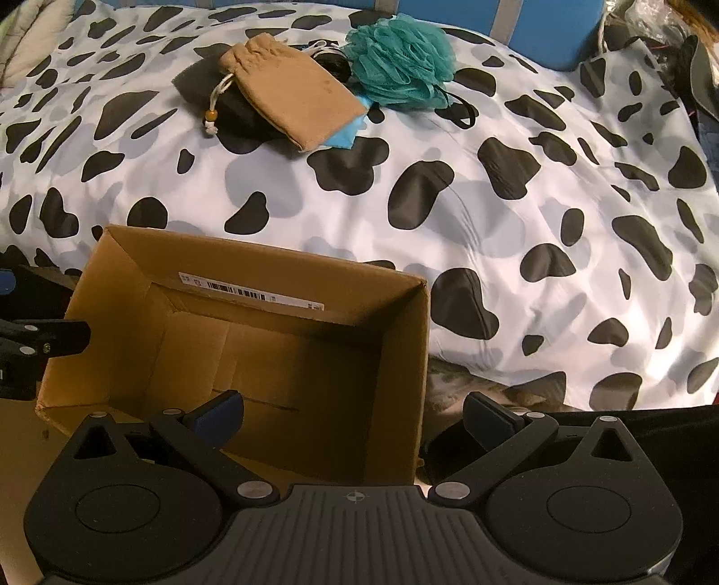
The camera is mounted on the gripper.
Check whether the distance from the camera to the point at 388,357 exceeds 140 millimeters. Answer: Yes.
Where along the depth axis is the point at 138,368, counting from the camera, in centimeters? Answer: Maybe 28.5 centimeters.
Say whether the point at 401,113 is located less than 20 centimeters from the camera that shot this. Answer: No.
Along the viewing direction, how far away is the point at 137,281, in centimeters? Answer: Somewhere near 26.3 centimeters.
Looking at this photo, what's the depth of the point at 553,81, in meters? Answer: 0.426 meters.
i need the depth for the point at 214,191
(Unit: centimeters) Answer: Around 25.9 centimeters.
